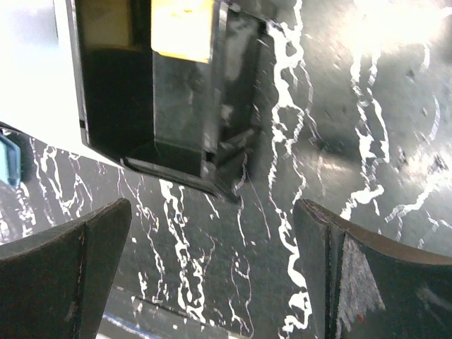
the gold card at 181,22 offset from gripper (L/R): left 0.024 m
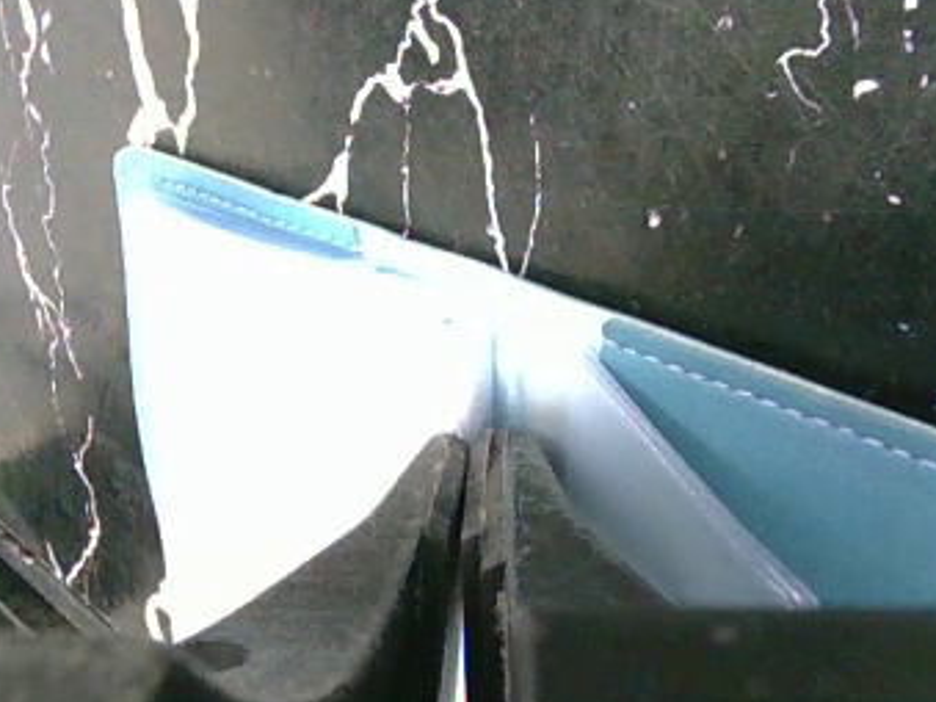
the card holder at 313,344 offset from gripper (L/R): left 0.024 m
